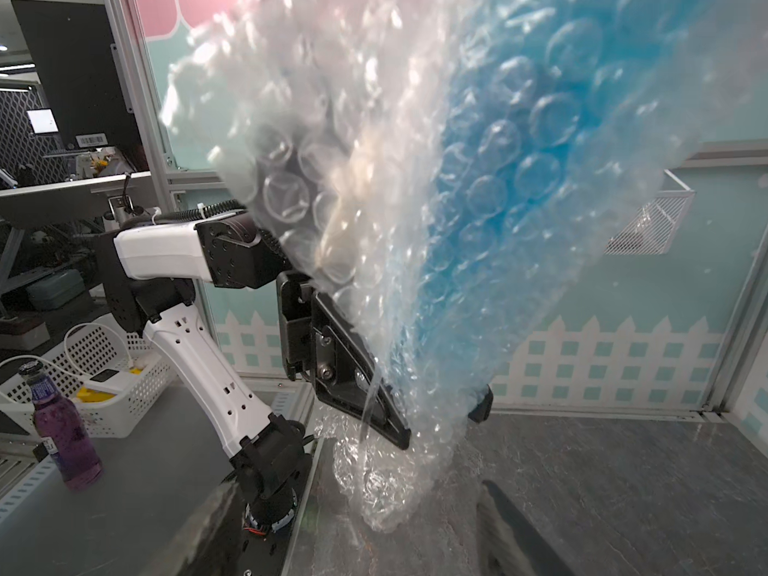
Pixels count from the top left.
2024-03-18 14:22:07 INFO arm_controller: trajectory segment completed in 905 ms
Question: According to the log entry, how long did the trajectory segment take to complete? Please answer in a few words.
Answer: It took 905 ms.

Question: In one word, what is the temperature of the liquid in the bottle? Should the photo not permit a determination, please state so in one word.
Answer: Indeterminable

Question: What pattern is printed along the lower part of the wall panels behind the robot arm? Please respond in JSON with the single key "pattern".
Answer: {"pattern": "white picket fence"}

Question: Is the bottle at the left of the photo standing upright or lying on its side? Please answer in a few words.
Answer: It is standing upright.

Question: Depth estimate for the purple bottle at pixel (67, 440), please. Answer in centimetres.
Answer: 58.0 cm.

